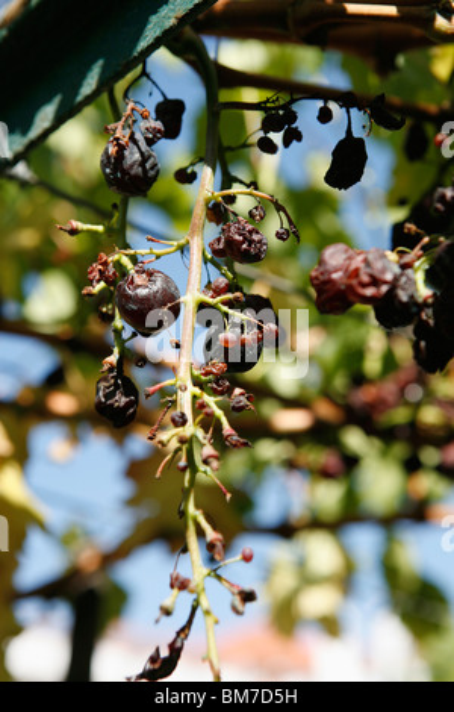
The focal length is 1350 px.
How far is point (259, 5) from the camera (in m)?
0.379
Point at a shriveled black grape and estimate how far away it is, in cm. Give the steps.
Position in the image: (149, 300)
Endpoints: (132, 271), (162, 327)
Apparent size = √((162 - 132)² + (327 - 271)²) = 64 px
Physical size ≈ 1.5 cm
Distance from the camera = focal length × physical size / apparent size = 1350 × 1.5 / 64 = 31.6 cm
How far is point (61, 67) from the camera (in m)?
0.363
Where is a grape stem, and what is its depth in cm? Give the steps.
Position in the image: (189, 338)
Endpoints: (199, 38), (212, 674)
Apparent size = √((212 - 199)² + (674 - 38)²) = 636 px
Physical size ≈ 13.9 cm
Distance from the camera = focal length × physical size / apparent size = 1350 × 13.9 / 636 = 29.5 cm
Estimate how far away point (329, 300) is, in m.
0.313
